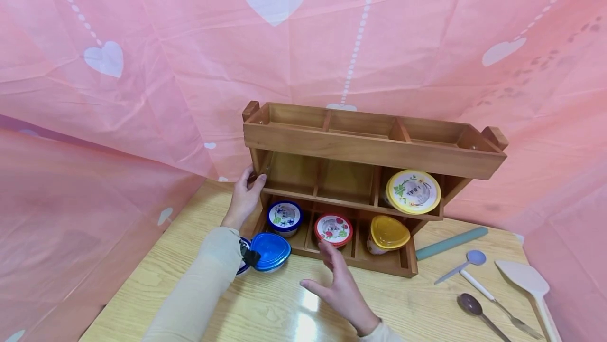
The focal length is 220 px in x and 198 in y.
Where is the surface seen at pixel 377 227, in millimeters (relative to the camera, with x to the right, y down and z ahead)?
(201, 155, 556)

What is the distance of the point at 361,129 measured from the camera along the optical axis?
0.462m

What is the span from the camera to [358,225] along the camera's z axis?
62.5 centimetres

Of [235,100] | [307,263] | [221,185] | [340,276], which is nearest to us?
[340,276]

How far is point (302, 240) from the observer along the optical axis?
2.076 feet

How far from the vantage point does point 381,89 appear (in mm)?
393

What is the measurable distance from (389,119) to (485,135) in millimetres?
154

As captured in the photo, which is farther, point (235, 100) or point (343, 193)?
point (343, 193)

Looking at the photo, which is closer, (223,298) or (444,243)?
(223,298)

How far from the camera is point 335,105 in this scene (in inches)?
17.53

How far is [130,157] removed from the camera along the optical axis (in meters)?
0.452

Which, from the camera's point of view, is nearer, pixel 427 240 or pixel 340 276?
pixel 340 276

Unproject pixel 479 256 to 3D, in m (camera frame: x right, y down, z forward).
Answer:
(0.497, 0.255, 0.607)

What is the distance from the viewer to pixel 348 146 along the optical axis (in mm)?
360

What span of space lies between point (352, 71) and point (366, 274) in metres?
0.537

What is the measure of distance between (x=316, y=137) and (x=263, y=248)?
12.70 inches

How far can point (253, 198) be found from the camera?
0.481 meters

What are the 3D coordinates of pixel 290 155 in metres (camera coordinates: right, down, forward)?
(-0.013, -0.042, 0.563)

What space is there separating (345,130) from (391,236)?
309 millimetres

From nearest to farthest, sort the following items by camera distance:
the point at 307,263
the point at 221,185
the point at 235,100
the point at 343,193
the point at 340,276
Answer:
the point at 340,276 → the point at 235,100 → the point at 343,193 → the point at 307,263 → the point at 221,185

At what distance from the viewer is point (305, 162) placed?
55.7cm

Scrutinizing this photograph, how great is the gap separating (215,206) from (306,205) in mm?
297

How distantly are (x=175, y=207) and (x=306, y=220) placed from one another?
1.305 feet
